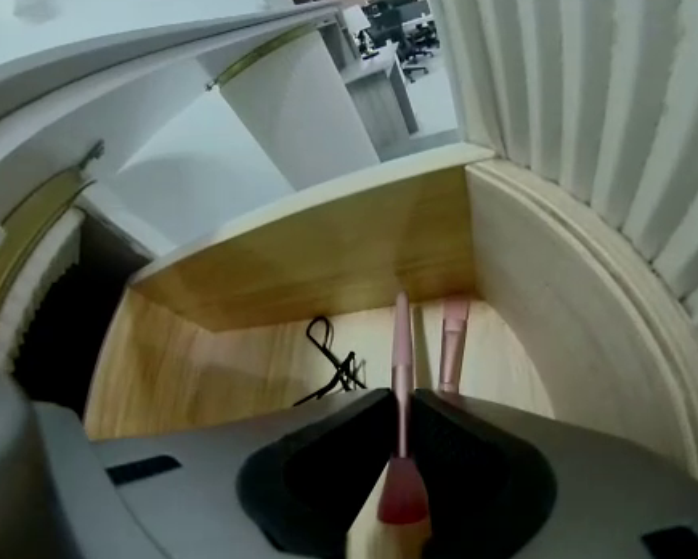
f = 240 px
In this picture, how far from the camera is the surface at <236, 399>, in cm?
about 19 cm
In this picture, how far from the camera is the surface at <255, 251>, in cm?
about 12 cm
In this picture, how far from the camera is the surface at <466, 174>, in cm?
about 7 cm
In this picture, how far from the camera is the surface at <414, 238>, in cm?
about 10 cm
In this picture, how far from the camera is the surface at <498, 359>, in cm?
about 11 cm
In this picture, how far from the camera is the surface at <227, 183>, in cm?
about 72 cm
